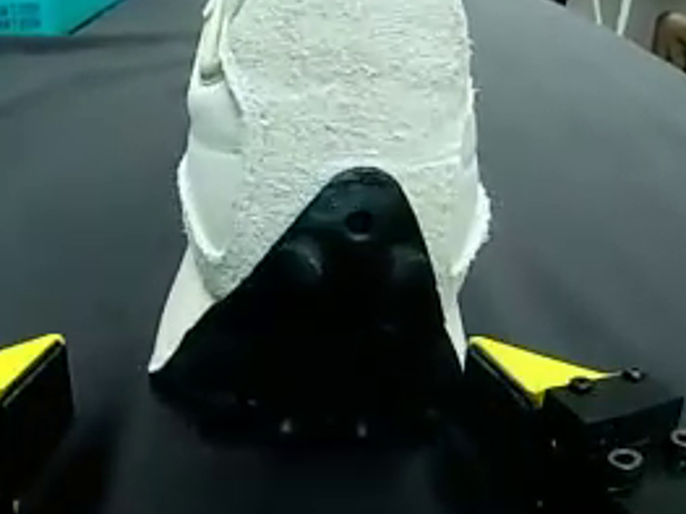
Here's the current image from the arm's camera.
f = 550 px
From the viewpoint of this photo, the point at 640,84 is 45.2 cm away.
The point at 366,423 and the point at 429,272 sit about 5.1 cm from each other.
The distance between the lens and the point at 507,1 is 74.4 cm.
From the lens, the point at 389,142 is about 9.8 cm away.
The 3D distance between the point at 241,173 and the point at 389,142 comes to 3.0 cm.
